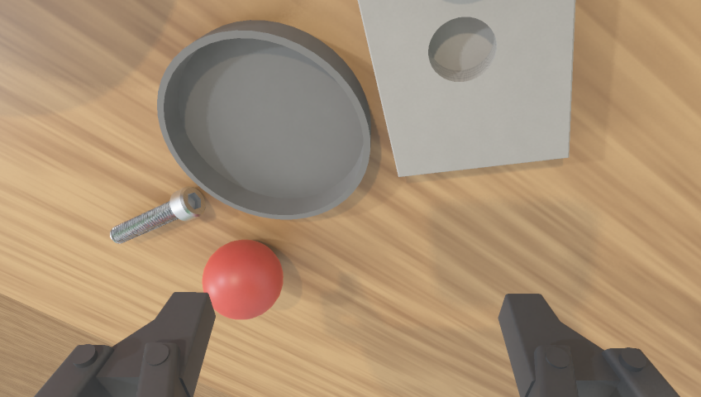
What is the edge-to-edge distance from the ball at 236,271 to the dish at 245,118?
2 centimetres.
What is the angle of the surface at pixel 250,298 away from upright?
54°.
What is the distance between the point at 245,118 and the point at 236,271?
7 centimetres.
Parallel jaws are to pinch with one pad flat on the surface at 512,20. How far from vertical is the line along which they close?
0°.
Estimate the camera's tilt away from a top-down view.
40°.
